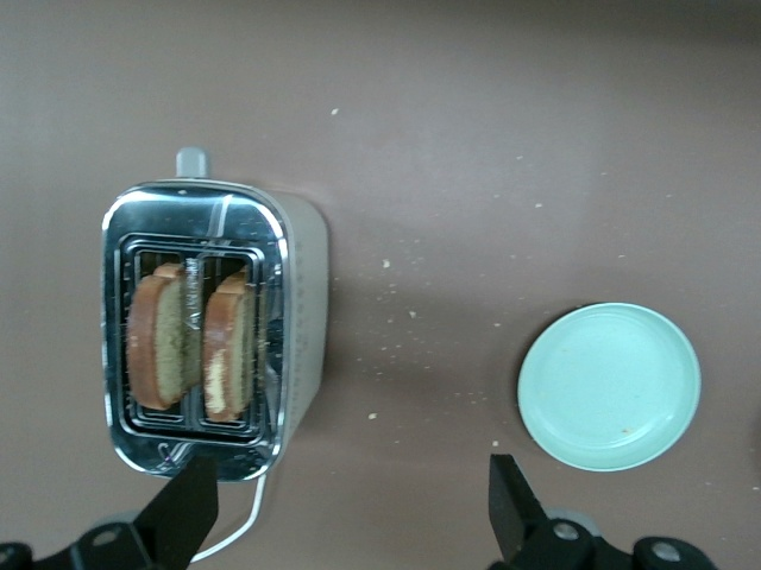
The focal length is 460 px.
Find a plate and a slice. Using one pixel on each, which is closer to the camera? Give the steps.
Plate: at (609, 380), depth ≈ 53.1 cm
Slice: at (155, 323), depth ≈ 31.9 cm
Comparison: 31.9 < 53.1
Answer: slice
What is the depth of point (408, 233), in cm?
52.4
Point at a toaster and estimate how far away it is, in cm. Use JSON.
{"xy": [215, 228], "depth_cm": 34.8}
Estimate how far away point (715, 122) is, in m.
0.487
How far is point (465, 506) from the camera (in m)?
0.571
